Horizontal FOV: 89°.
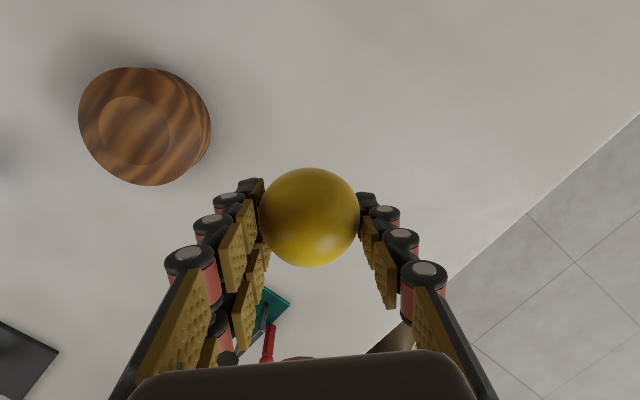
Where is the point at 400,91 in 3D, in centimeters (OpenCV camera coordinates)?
(9.2, -12.4, 37.5)

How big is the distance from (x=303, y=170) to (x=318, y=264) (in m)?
0.044

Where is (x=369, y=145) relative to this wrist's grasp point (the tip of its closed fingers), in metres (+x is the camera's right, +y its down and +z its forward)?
(0.065, -0.079, 0.227)

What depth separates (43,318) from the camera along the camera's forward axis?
46.4 cm

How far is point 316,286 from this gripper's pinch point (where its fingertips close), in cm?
31.4

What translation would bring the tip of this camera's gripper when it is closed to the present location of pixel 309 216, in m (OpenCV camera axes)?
(0.000, -0.007, -0.030)

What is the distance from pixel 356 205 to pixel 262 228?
4.5 centimetres

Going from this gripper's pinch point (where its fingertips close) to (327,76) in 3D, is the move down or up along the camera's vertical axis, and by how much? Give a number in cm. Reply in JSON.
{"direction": "up", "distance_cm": 15.1}

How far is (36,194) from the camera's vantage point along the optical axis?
40.1 cm

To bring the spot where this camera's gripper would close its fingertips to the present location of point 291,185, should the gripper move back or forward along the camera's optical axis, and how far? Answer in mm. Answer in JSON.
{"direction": "back", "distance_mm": 23}

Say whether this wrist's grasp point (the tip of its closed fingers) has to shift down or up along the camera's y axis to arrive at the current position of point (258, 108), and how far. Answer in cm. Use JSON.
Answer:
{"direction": "up", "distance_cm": 11.8}

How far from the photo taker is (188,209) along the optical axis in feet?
1.362

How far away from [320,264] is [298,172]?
0.044m

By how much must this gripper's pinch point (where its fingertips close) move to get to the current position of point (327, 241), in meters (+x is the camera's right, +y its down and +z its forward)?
(0.008, 0.004, -0.027)

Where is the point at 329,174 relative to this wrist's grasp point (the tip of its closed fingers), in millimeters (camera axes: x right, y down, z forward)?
(9, -25, -16)

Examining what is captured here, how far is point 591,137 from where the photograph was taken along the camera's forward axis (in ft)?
1.320

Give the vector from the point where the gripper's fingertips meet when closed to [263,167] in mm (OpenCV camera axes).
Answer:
(-64, -53, 232)

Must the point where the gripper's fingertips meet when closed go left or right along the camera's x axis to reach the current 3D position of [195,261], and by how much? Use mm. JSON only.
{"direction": "left", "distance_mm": 32}

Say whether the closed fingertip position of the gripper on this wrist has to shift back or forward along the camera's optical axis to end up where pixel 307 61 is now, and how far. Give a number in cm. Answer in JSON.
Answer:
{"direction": "forward", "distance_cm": 19.2}

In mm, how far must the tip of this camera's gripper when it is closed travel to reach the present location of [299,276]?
303
